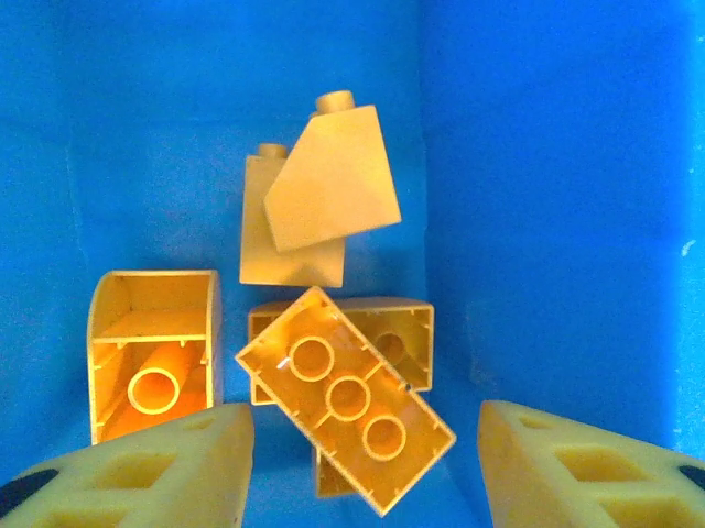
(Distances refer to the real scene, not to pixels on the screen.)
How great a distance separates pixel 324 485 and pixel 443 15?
16.7 centimetres

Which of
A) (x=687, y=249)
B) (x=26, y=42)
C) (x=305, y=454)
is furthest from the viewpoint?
(x=305, y=454)

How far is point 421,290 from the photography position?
177 millimetres

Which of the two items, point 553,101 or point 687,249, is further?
point 553,101

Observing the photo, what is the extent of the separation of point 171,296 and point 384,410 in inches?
3.06

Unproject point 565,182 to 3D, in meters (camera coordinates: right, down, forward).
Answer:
(0.045, -0.018, 0.094)

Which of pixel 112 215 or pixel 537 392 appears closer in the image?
pixel 537 392

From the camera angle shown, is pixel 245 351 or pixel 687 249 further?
pixel 245 351

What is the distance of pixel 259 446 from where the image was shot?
0.169 meters

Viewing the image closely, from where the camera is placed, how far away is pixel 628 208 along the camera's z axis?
78mm

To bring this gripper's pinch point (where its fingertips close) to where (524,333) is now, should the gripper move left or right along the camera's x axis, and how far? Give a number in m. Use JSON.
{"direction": "right", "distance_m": 0.043}

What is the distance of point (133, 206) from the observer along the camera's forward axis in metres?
0.151

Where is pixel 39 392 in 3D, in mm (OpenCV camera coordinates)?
(-88, 35, 118)

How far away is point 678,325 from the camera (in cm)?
7.1

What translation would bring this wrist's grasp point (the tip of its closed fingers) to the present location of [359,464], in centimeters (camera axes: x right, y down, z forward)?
(-0.1, 2.5, 3.6)

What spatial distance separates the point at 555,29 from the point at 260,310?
11.4cm

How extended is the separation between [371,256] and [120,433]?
102 millimetres

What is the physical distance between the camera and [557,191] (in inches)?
3.79

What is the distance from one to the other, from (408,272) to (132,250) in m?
0.103

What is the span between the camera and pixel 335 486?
15.3 cm

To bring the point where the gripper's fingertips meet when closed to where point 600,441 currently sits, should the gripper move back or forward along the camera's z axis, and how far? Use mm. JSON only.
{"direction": "back", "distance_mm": 23}

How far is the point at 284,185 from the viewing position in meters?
0.102

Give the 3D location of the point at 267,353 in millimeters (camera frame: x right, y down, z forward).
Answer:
(-27, 26, 128)

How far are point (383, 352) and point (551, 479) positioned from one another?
97 millimetres

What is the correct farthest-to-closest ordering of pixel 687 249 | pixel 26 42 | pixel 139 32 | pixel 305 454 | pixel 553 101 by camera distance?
pixel 305 454 → pixel 139 32 → pixel 26 42 → pixel 553 101 → pixel 687 249

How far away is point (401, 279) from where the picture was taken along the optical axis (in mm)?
175

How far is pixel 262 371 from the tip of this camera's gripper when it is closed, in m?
0.045
